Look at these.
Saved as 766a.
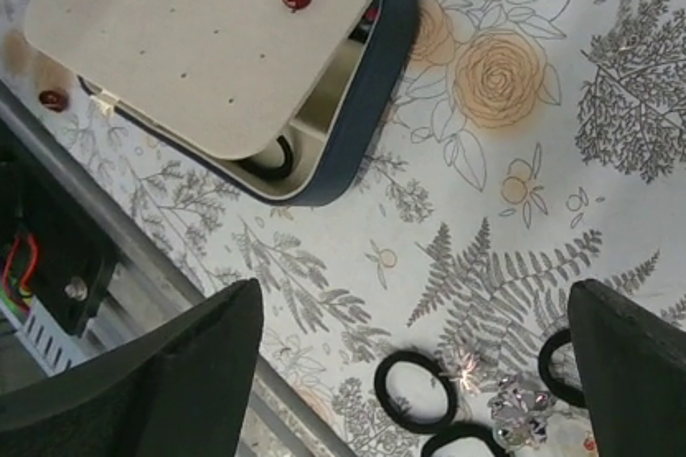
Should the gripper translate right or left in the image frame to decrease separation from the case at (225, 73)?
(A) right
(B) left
B

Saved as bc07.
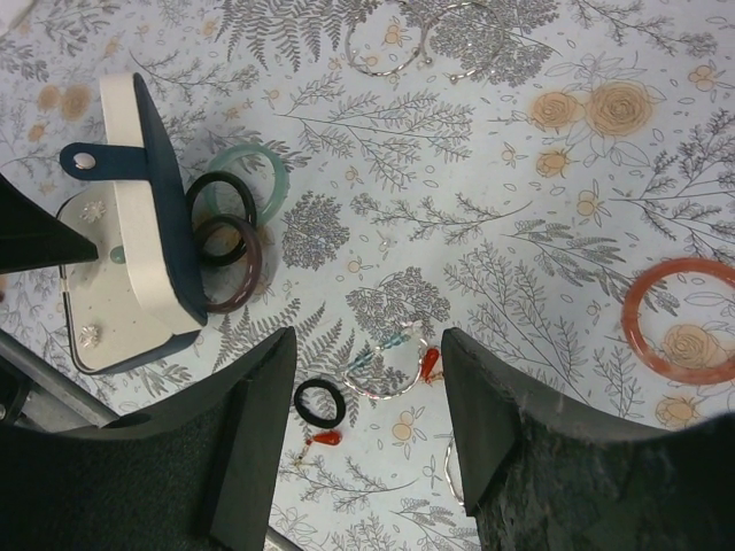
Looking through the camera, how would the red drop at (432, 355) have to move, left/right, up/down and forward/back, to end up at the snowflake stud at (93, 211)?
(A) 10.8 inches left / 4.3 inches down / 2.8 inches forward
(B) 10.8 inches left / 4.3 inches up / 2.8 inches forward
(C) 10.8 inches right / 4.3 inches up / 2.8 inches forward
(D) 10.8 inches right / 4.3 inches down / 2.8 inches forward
B

